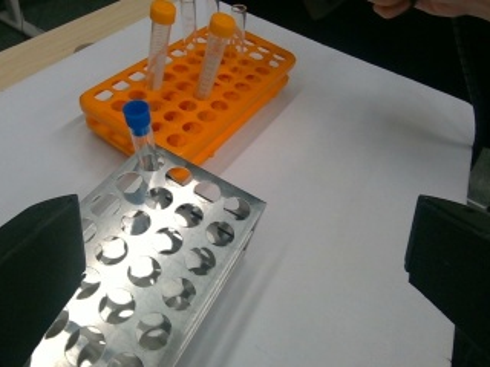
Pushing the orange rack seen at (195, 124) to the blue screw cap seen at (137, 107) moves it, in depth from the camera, closer
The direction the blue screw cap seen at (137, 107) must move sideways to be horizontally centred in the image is right.
